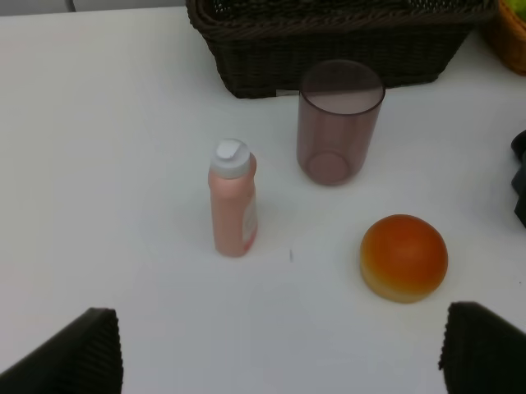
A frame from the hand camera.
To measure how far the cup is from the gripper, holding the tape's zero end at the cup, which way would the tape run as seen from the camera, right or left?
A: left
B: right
A
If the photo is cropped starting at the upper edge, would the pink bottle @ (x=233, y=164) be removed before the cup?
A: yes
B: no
B
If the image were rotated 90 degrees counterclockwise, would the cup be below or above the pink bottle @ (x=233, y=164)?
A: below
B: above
B
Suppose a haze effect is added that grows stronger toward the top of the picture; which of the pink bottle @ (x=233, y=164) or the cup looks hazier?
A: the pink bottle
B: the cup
B
